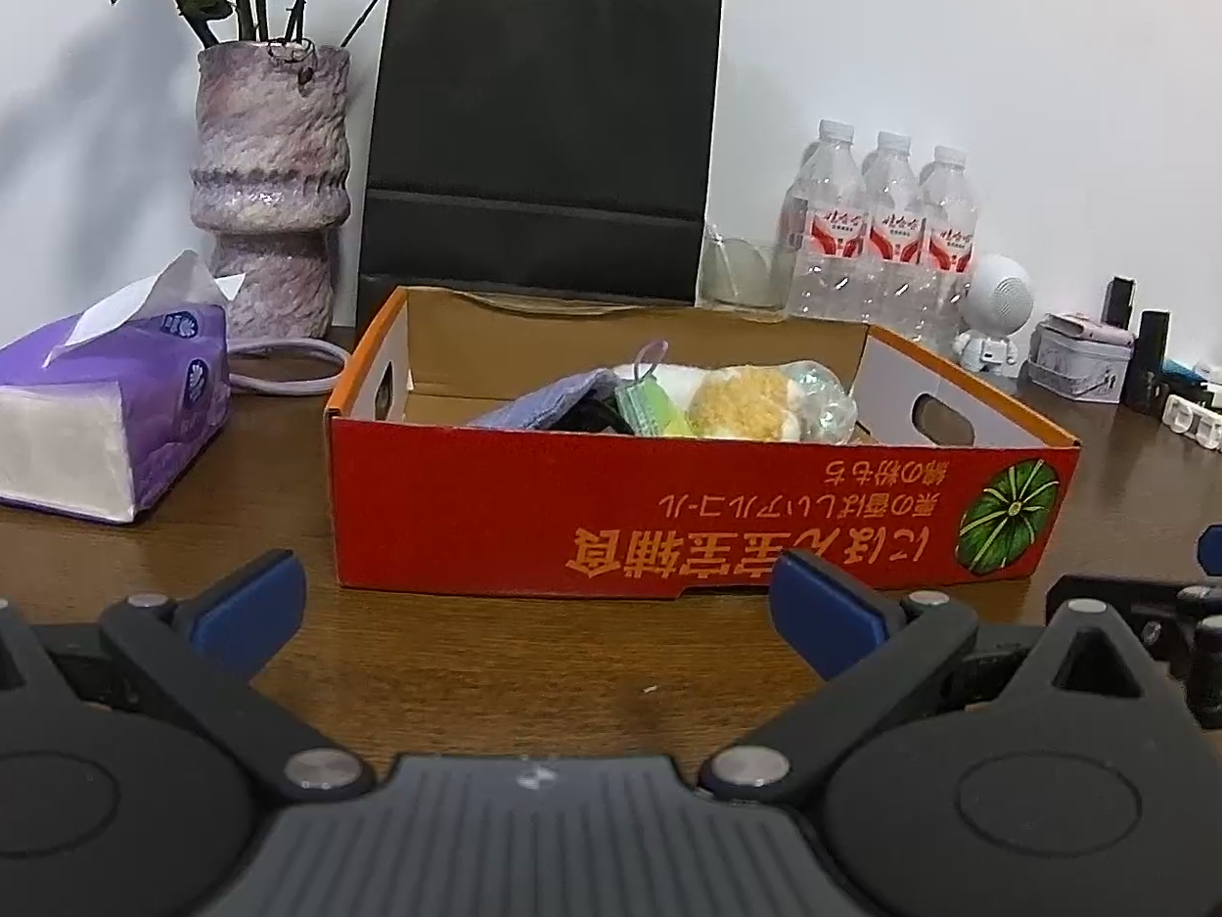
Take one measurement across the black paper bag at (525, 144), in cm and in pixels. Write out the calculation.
Physical span: about 24.7 cm
Endpoints: (372, 131), (708, 160)
Span in the image = sqrt((708 - 372)^2 + (160 - 131)^2) = 337 px
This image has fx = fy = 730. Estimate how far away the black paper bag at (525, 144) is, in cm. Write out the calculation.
Distance = focal length * physical span / span in the image = 730 * 24.7 / 337 = 53.5 cm
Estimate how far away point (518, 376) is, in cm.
47.2
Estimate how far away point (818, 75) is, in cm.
60.7
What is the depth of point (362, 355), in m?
0.30
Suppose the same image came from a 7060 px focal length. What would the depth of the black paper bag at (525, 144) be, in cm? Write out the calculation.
Distance = focal length * physical span / span in the image = 7060 * 24.7 / 337 = 517.5 cm
